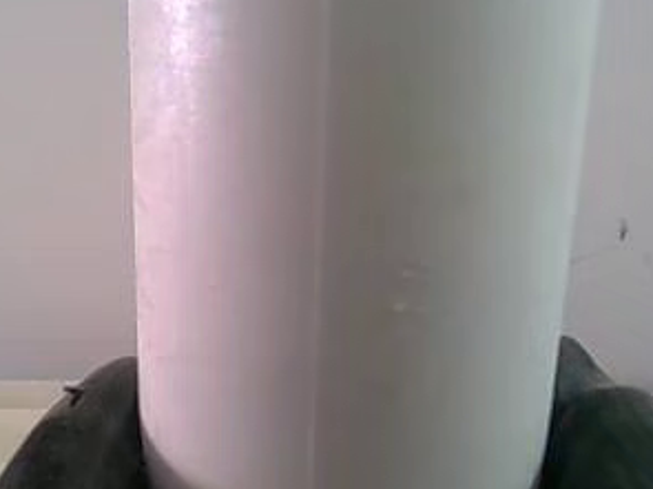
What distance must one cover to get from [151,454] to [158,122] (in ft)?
0.088

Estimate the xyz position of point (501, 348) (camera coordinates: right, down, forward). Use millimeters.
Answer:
(12, 8, 66)

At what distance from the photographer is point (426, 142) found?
62 mm

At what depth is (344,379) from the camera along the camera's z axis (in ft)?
0.206

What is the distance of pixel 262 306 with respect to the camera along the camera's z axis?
0.207ft

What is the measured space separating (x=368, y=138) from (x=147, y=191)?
0.019 m

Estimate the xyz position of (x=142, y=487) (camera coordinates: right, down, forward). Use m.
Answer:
(-0.015, 0.020, 0.072)

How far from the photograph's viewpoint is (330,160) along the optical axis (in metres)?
0.061

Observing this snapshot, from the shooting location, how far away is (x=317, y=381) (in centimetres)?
6.3

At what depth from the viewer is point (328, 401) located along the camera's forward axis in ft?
0.207

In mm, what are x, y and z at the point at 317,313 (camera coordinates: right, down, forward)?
(-1, 5, 62)

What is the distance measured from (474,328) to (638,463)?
0.016 metres

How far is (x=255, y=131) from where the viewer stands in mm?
63

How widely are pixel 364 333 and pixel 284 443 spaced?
0.010 metres

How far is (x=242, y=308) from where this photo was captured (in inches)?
2.51

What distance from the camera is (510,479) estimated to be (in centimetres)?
6.9

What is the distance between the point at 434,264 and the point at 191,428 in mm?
22
